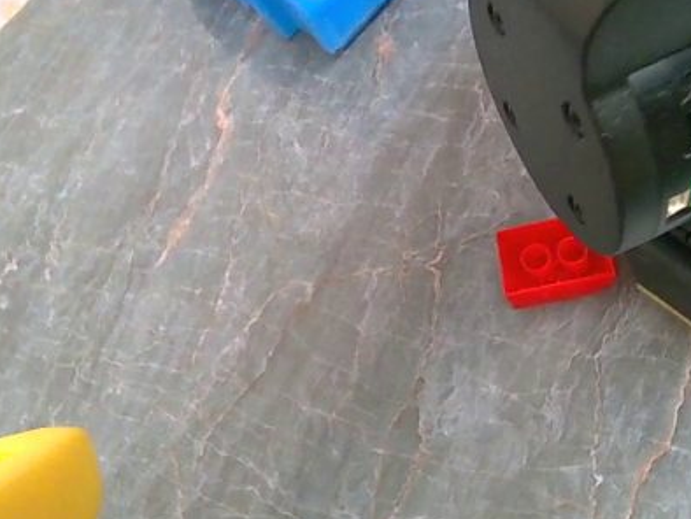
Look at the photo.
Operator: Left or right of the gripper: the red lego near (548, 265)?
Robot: right
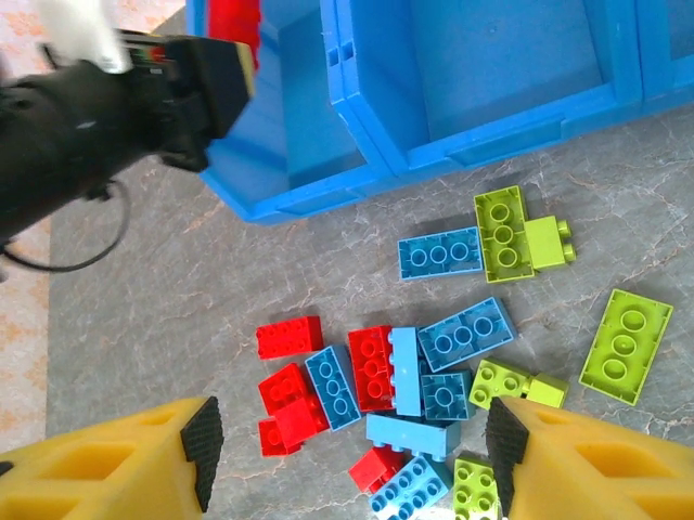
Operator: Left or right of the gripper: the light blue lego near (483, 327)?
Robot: right
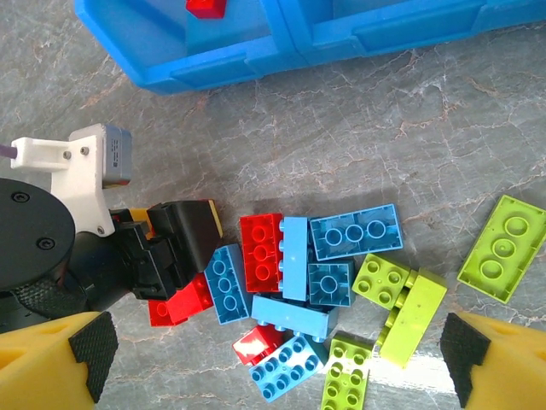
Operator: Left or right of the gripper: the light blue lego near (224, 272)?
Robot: left
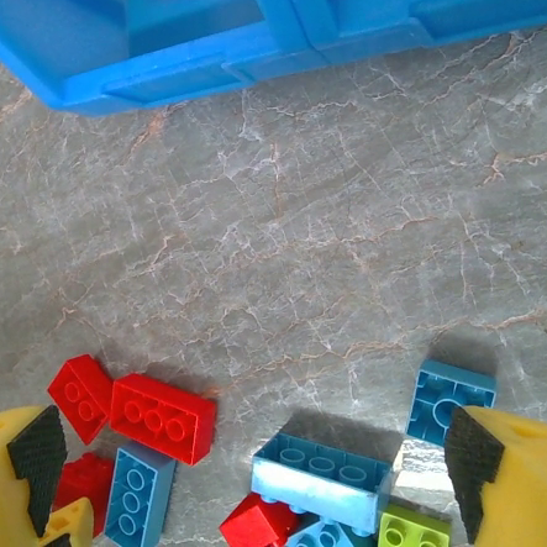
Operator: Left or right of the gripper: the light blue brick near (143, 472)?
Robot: left
